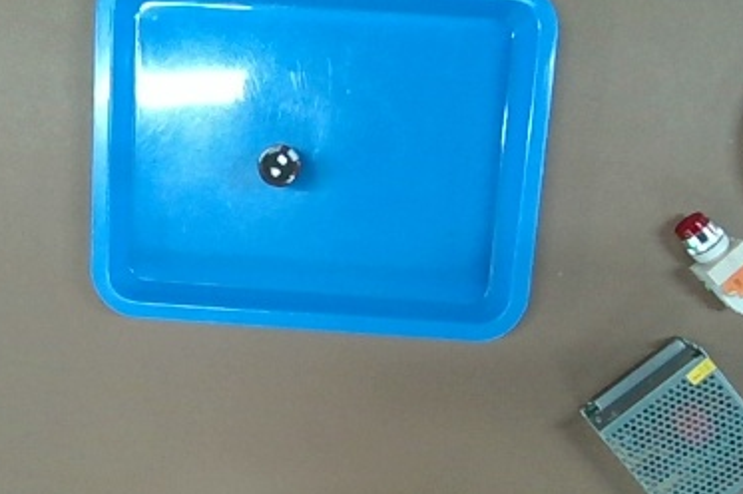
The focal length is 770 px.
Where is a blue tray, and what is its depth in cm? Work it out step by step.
Pixel: (315, 309)
Edges: (93, 133), (544, 163)
Apparent size = √((544 − 93)² + (163 − 133)²) = 452 px
Physical size ≈ 33.5 cm
Distance from the camera = focal length × physical size ÷ apparent size = 770 × 33.5 ÷ 452 = 57.1 cm
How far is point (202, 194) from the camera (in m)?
0.606
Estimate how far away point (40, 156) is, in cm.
60.6
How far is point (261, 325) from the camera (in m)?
0.595
